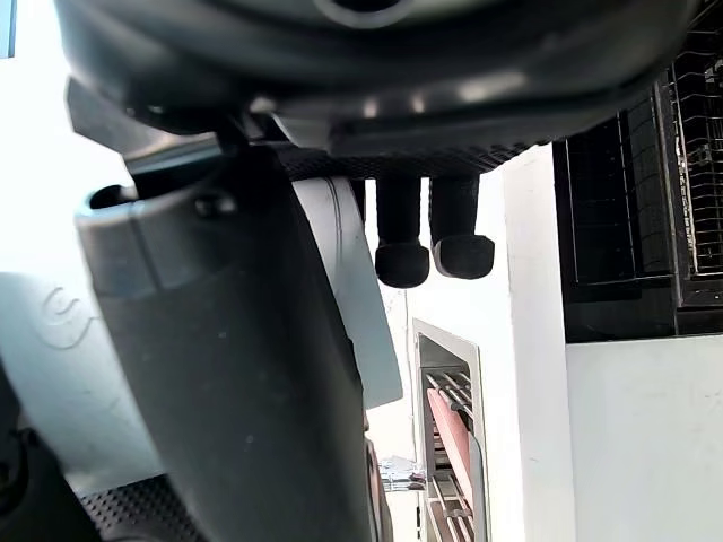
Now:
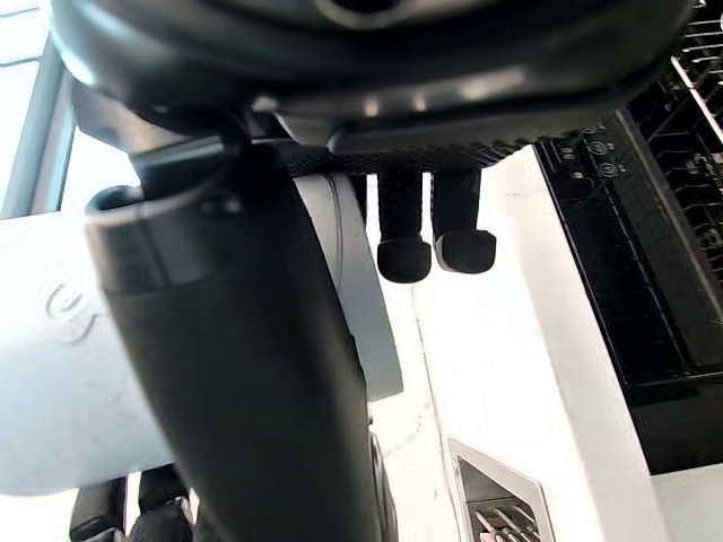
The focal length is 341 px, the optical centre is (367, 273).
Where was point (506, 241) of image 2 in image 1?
hidden
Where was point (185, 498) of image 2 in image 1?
hidden
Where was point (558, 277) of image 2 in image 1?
[528, 167]
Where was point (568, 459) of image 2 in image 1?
[502, 323]
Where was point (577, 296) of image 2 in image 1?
[541, 187]
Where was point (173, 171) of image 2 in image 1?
on the gripper
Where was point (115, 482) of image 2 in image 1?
hidden
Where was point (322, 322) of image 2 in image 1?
on the gripper
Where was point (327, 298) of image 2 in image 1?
on the gripper
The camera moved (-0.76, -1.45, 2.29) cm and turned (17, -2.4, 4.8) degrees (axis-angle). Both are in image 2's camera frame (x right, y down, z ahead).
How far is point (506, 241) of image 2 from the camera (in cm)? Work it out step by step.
Same point in image 1: hidden, so can't triangulate
Depth by eye ≈ 27.3 cm
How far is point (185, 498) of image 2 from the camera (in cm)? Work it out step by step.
Same point in image 1: hidden, so can't triangulate
Depth by eye ≈ 15.8 cm
